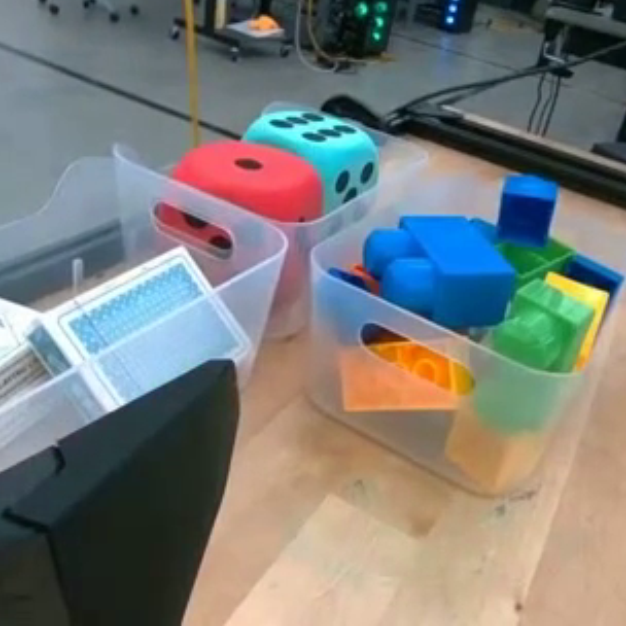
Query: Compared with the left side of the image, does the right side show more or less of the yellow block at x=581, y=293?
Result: more
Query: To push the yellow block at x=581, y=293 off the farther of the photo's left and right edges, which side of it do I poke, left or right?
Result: right
